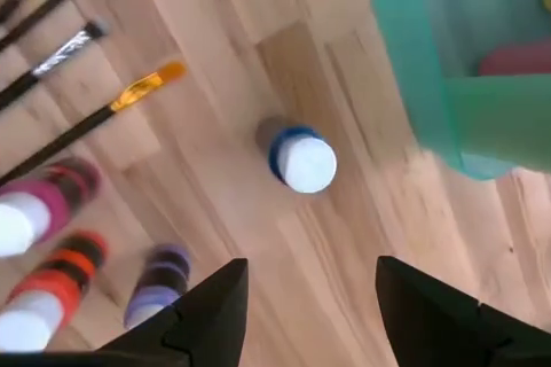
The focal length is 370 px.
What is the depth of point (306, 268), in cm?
30.8
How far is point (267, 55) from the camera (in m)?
0.253
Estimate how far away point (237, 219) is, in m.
0.285
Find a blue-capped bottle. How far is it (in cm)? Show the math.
Position in the image: (299, 159)
Edge pixels: (281, 181), (324, 138)
Size in the image = sqrt((324 - 281)**2 + (181 - 138)**2) = 61 px
Actual size ~ 2.9 cm
Depth = focal length * actual size / size in the image = 370 * 2.9 / 61 = 17.6 cm
